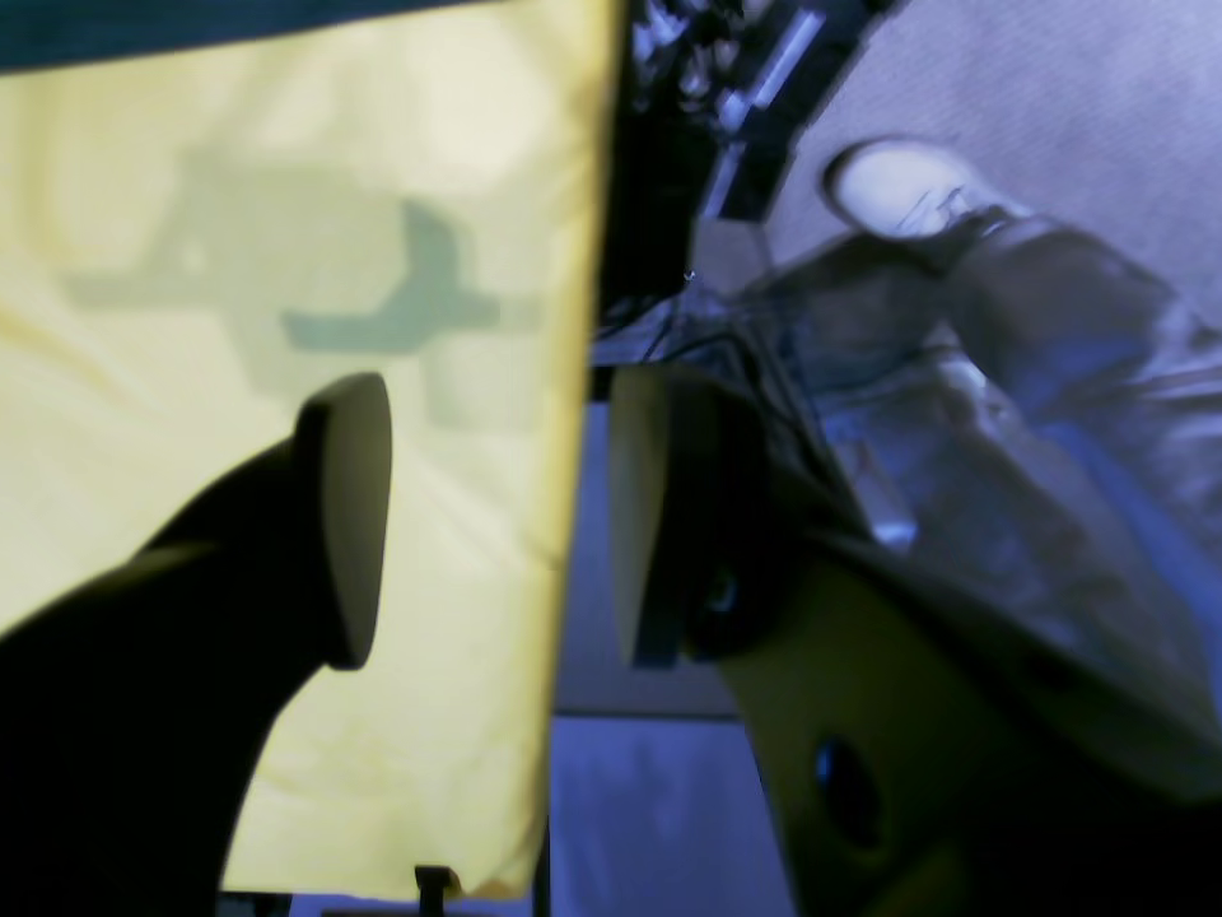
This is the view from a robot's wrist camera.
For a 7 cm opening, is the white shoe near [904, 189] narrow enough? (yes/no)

No

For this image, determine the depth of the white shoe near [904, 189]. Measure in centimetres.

Around 90.8 cm

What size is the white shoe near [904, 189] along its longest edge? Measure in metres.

Around 0.222 m

